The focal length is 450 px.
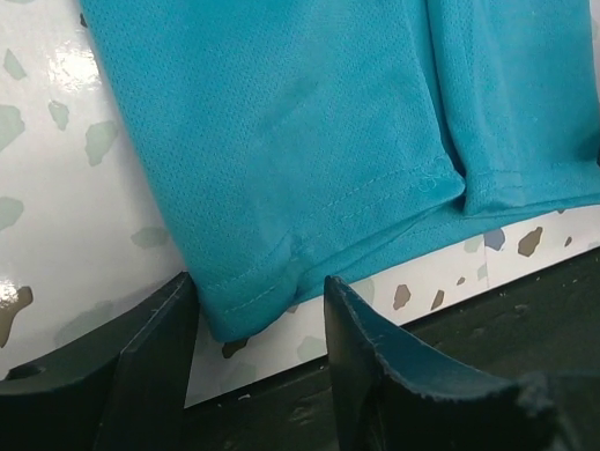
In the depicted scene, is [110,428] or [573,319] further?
[573,319]

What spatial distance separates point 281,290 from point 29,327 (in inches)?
3.01

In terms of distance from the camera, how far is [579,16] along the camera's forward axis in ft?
0.69

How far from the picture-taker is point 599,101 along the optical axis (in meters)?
0.24

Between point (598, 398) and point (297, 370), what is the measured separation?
5.71 inches

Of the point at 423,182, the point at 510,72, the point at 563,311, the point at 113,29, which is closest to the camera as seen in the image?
the point at 113,29

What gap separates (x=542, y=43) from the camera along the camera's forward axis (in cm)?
20.4

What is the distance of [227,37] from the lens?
0.14 meters

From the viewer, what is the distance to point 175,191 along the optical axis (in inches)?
5.15

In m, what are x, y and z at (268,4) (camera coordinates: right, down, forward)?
(-0.010, -0.073, 0.146)

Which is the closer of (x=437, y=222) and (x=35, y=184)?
(x=35, y=184)

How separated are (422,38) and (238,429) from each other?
0.16 meters

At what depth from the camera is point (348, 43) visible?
0.537 ft

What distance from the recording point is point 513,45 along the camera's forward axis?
195 millimetres

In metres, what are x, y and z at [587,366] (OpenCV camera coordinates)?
(0.153, 0.075, 0.245)

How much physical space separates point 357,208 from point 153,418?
9.7 centimetres

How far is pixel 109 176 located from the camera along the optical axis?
0.446ft

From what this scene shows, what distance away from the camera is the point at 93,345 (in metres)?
0.09

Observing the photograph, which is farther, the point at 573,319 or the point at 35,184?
the point at 573,319

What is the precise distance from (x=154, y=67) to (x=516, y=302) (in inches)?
7.52

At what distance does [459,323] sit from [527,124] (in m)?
0.09

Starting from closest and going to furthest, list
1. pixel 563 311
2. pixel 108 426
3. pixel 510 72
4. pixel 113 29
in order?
pixel 108 426 → pixel 113 29 → pixel 510 72 → pixel 563 311

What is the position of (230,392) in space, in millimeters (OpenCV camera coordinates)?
(-25, 59, 160)
